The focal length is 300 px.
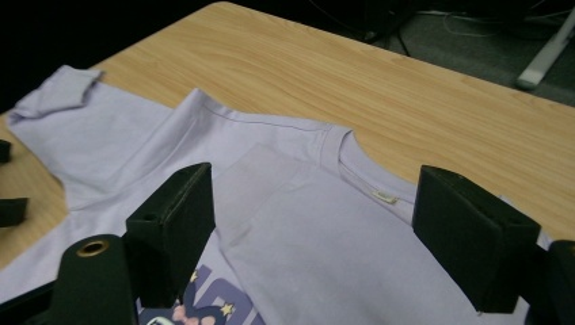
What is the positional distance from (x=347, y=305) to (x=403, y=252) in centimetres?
5.2

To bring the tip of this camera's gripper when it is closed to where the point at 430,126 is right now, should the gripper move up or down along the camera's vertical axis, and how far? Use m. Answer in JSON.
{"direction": "up", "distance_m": 0.041}

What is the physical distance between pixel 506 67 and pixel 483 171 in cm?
133.7

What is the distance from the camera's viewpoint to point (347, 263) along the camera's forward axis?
0.643 ft

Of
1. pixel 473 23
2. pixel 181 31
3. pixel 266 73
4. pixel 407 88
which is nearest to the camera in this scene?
pixel 407 88

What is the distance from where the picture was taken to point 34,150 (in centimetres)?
30.2

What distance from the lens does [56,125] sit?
0.326m

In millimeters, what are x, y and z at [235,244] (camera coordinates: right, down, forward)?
(-37, 58, 211)

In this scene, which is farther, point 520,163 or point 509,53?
point 509,53

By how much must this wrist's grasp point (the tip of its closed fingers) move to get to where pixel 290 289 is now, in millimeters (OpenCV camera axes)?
(-6, 72, 75)

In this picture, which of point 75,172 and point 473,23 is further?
point 473,23

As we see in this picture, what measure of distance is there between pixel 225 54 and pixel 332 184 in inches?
9.56

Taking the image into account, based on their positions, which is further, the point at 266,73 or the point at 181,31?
the point at 181,31

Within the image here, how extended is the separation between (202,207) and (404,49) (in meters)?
1.537

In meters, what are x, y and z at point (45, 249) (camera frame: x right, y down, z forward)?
(-0.185, 0.067, 0.225)

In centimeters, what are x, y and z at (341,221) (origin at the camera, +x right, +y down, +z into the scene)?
(4.0, 4.2, 21.5)

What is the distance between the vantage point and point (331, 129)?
26.4 centimetres

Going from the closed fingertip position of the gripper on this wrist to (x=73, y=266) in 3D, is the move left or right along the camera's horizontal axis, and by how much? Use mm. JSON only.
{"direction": "left", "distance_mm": 51}

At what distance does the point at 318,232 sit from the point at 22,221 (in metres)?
0.247

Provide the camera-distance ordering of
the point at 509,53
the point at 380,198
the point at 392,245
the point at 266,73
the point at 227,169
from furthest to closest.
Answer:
the point at 509,53 → the point at 266,73 → the point at 227,169 → the point at 380,198 → the point at 392,245

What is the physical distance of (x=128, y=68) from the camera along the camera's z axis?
386 millimetres

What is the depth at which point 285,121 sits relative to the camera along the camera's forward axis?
0.286 m

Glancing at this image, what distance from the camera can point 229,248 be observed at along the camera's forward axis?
209 millimetres

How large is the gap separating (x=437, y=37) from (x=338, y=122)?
1.468 metres

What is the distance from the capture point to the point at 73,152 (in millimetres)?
294

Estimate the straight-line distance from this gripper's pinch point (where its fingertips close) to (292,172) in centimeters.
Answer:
13.6

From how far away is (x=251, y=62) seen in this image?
1.181 ft
